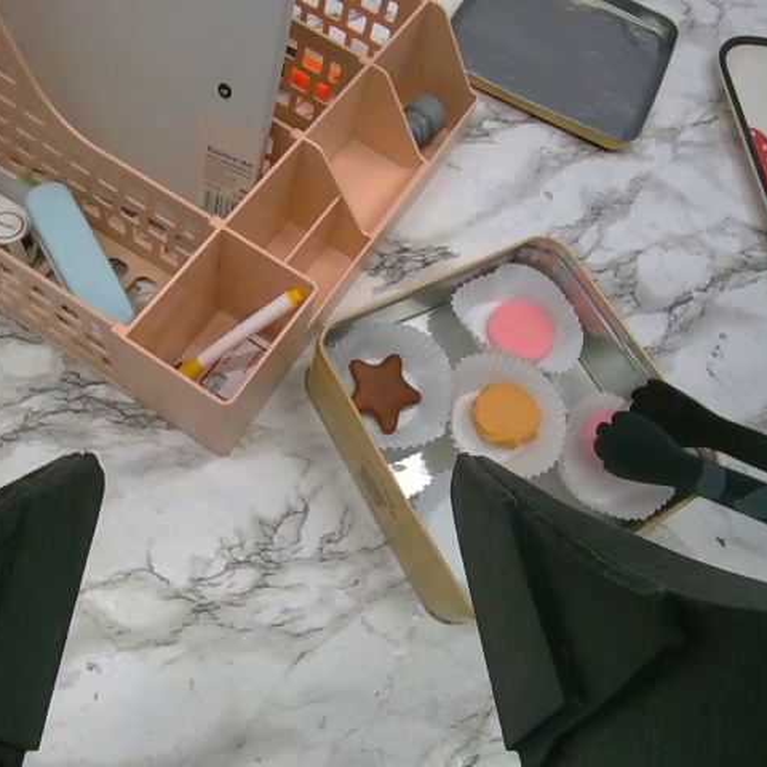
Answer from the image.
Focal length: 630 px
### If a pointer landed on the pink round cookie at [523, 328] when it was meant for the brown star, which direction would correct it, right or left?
Left.

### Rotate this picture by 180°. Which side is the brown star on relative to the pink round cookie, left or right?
Right.

